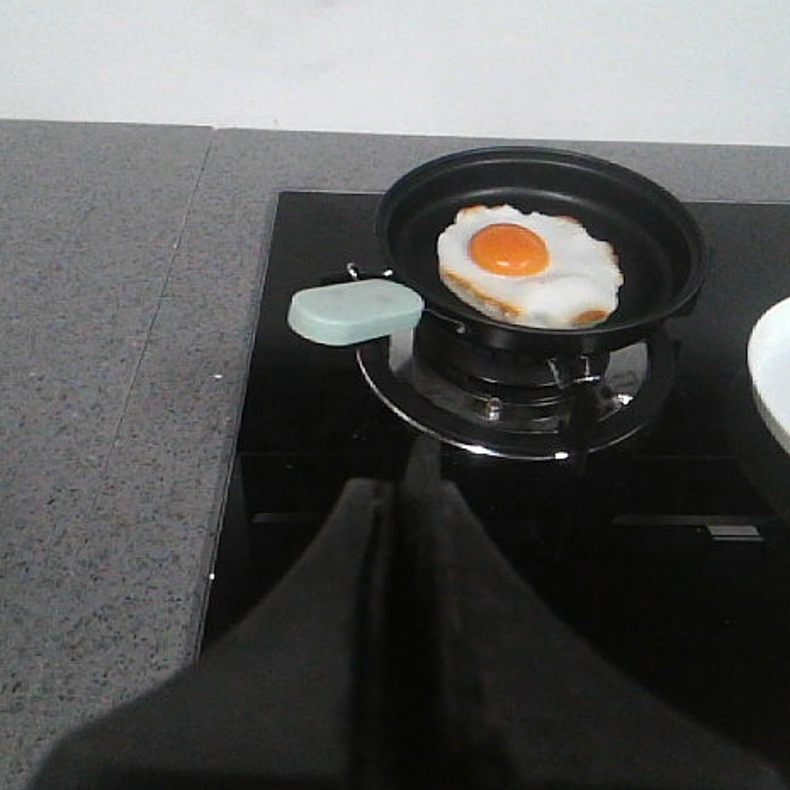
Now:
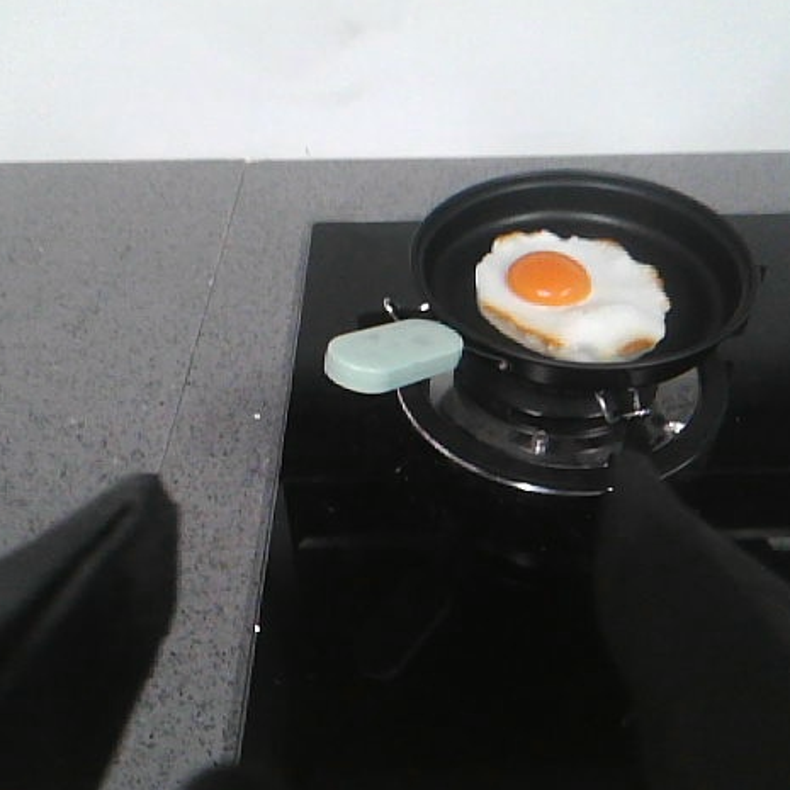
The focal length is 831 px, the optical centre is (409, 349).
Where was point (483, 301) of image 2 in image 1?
[444, 269]
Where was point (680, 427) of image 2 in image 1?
[628, 399]
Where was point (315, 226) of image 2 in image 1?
[281, 195]
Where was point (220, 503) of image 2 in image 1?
[178, 458]
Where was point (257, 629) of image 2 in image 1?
[212, 577]
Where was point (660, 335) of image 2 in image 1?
[612, 307]
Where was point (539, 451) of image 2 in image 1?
[493, 417]
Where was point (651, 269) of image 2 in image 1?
[606, 245]
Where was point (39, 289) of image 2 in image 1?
[1, 244]
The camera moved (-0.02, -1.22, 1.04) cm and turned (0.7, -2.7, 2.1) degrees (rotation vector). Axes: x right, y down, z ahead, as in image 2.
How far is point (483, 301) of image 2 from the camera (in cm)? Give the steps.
Same point in image 1: (444, 269)
Lens distortion: small
Without the rotation = (444, 269) rotated by (-0.7, 2.7, -2.1) degrees = (480, 277)
Shift in y = 277 - 301 = -24 px
Pixels from centre = 277 - 349 = -72 px
Depth = (focal length * move down - pixels from centre * move ahead) / shift = (831 * (-1.22) - (-72) * 1.04) / (-24) = (-1013.82 - (-74.88)) / (-24) = -938.94 / (-24) = 39.1 cm
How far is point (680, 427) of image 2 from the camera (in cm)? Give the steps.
Same point in image 1: (628, 399)
Lens distortion: small
Without the rotation = (628, 399) rotated by (-0.7, 2.7, -2.1) degrees = (673, 401)
Shift in y = 401 - 427 = -26 px
Pixels from centre = 401 - 349 = 52 px
Depth = (focal length * move down - pixels from centre * move ahead) / shift = (831 * (-1.22) - 52 * 1.04) / (-26) = (-1013.82 - 54.08) / (-26) = -1067.9 / (-26) = 41.1 cm
